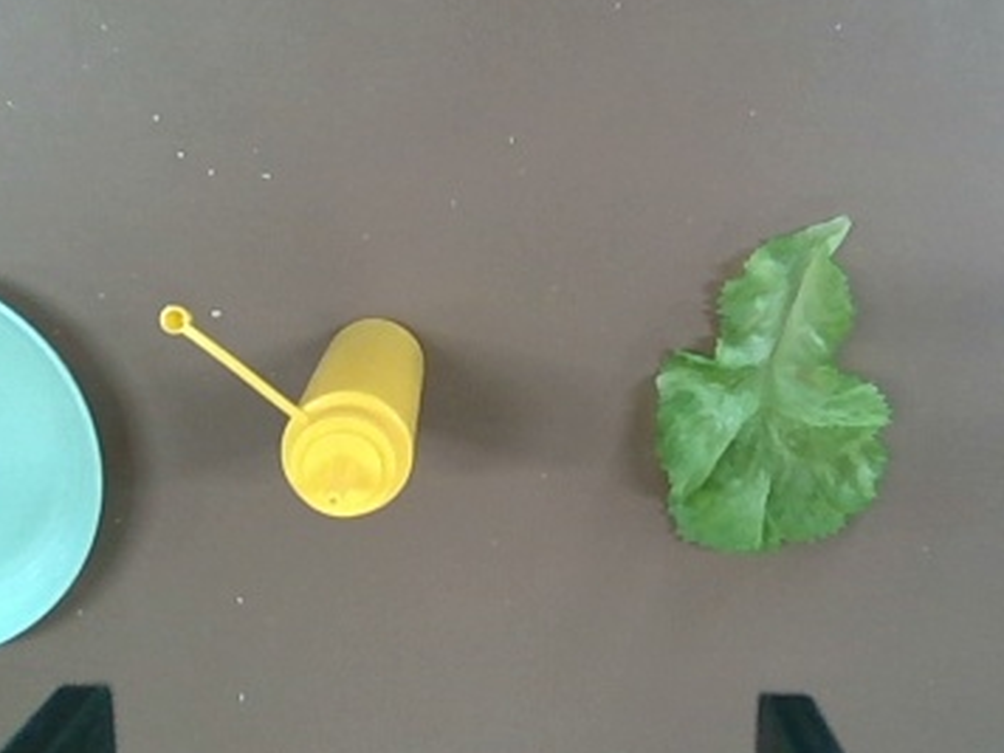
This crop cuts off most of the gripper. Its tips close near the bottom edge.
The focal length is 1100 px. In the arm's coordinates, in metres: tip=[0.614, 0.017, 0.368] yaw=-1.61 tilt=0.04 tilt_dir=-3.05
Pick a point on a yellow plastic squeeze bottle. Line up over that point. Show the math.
Yellow plastic squeeze bottle: at (351, 430)
Spot straight below the gripper: (483, 324)
Gap right in the picture ≈ -0.045 m
Gap up in the picture ≈ -0.013 m
Picture right, in the arm's axes = (cos(yaw), sin(yaw)) = (cos(-1.61), sin(-1.61)) = (-0.039, -0.999)
Picture up, in the arm's axes = (-sin(yaw), cos(yaw)) = (0.999, -0.039)
Move = gap right × picture right + gap up × picture up = -0.045 × (-0.039, -0.999) + (-0.013) × (0.999, -0.039) = (-0.011, 0.045) m
New position = tip + move = (0.614, 0.017) + (-0.011, 0.045) = (0.603, 0.062) m
Length of the move = √((-0.011)² + 0.045²) = 0.046 m
Lined up already (within 0.02 m)? 0.046 ≥ 0.02, so no
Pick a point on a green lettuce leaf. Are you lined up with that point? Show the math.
Green lettuce leaf: at (771, 444)
Spot straight below the gripper: (483, 324)
Gap right in the picture ≈ 0.138 m
Gap up in the picture ≈ -0.060 m
Picture right, in the arm's axes = (cos(yaw), sin(yaw)) = (cos(-1.61), sin(-1.61)) = (-0.039, -0.999)
Picture up, in the arm's axes = (-sin(yaw), cos(yaw)) = (0.999, -0.039)
Move = gap right × picture right + gap up × picture up = 0.138 × (-0.039, -0.999) + (-0.060) × (0.999, -0.039) = (-0.065, -0.136) m
New position = tip + move = (0.614, 0.017) + (-0.065, -0.136) = (0.549, -0.119) m
Length of the move = √((-0.065)² + (-0.136)²) = 0.151 m
Lined up (within 0.02 m)? 0.151 ≥ 0.02, so no
